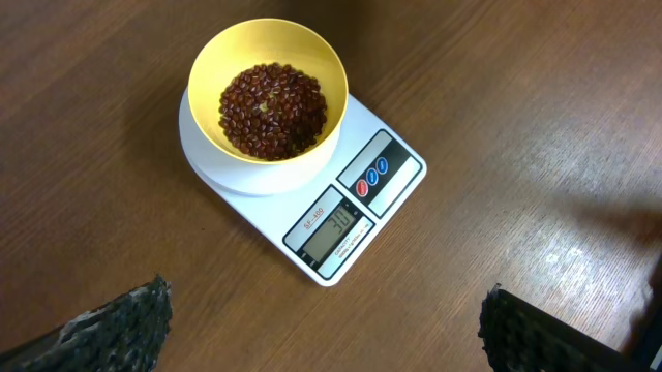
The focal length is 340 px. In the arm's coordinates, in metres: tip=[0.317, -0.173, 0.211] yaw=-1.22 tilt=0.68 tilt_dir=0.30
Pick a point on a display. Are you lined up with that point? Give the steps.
Display: pixel (338, 222)
Going straight down, the gripper lands at: (320, 276)
Offset right in the picture ≈ 0.016 m
Offset up in the picture ≈ 0.047 m
Picture right, in the arm's axes = (cos(yaw), sin(yaw)) = (cos(-1.22), sin(-1.22)) = (0.344, -0.939)
Picture up, in the arm's axes = (-sin(yaw), cos(yaw)) = (0.939, 0.344)
Move = offset right · picture right + offset up · picture up = 0.016 · (0.344, -0.939) + 0.047 · (0.939, 0.344) = (0.050, 0.001) m
Target = tip + move = (0.317, -0.173) + (0.050, 0.001) = (0.367, -0.172) m
Distance to move = √(0.050² + 0.001²) = 0.050 m
Lined up (within 0.02 m)? 0.050 ≥ 0.02, so no
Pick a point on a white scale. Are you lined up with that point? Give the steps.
White scale: pixel (321, 206)
Going straight down, the gripper lands at: (320, 276)
Offset right in the picture ≈ 0.000 m
Offset up in the picture ≈ 0.062 m
Picture right, in the arm's axes = (cos(yaw), sin(yaw)) = (cos(-1.22), sin(-1.22)) = (0.344, -0.939)
Picture up, in the arm's axes = (-sin(yaw), cos(yaw)) = (0.939, 0.344)
Move = offset right · picture right + offset up · picture up = 0.000 · (0.344, -0.939) + 0.062 · (0.939, 0.344) = (0.058, 0.021) m
Target = tip + move = (0.317, -0.173) + (0.058, 0.021) = (0.375, -0.152) m
Distance to move = √(0.058² + 0.021²) = 0.062 m
Lined up (within 0.02 m)? 0.062 ≥ 0.02, so no
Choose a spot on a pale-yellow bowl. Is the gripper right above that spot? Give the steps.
Pale-yellow bowl: pixel (267, 40)
Going straight down, the gripper lands at: (320, 276)
Offset right in the picture ≈ -0.048 m
Offset up in the picture ≈ 0.193 m
Picture right, in the arm's axes = (cos(yaw), sin(yaw)) = (cos(-1.22), sin(-1.22)) = (0.344, -0.939)
Picture up, in the arm's axes = (-sin(yaw), cos(yaw)) = (0.939, 0.344)
Move = offset right · picture right + offset up · picture up = -0.048 · (0.344, -0.939) + 0.193 · (0.939, 0.344) = (0.165, 0.111) m
Target = tip + move = (0.317, -0.173) + (0.165, 0.111) = (0.482, -0.062) m
Distance to move = √(0.165² + 0.111²) = 0.199 m
Lined up (within 0.02 m)? 0.199 ≥ 0.02, so no
